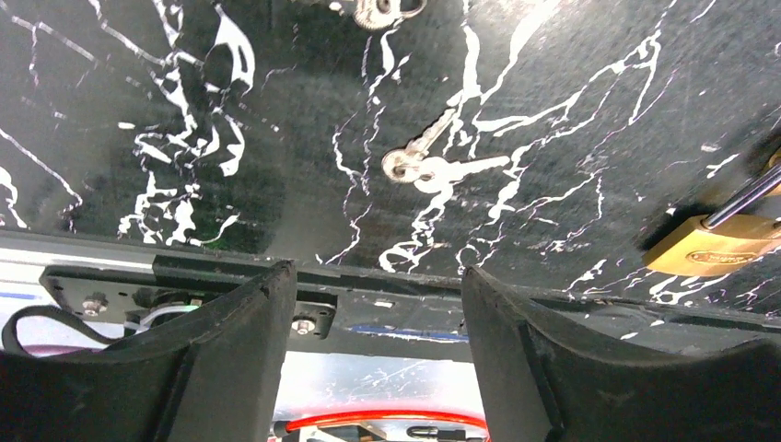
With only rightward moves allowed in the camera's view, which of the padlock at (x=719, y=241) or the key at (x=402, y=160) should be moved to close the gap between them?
the key
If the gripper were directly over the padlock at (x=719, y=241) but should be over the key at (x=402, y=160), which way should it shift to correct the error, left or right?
left
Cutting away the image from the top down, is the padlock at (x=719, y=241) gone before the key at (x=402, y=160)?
no
